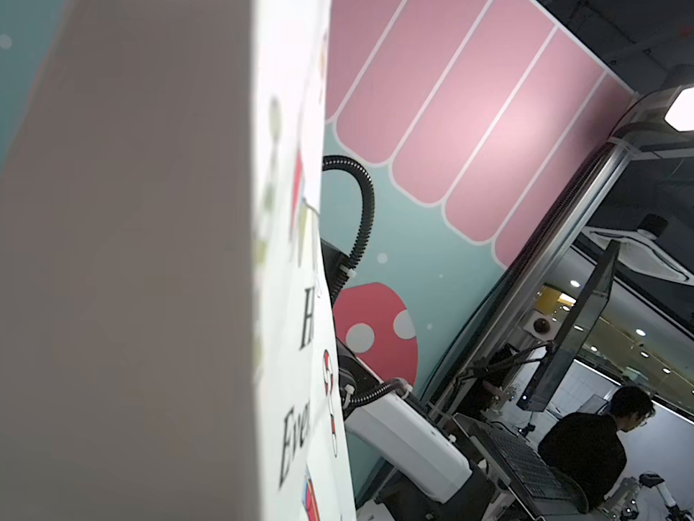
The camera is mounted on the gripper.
From where this photo was taken, how far away is the spot at (572, 500)? (Unit: mm) Digits only.
903

Identify the one closer to the camera: the spot at (469, 129) or the spot at (462, 510).
spot at (462, 510)

what is distance of the spot at (587, 71) to the camera
(Unit: mm) Digits only.
795

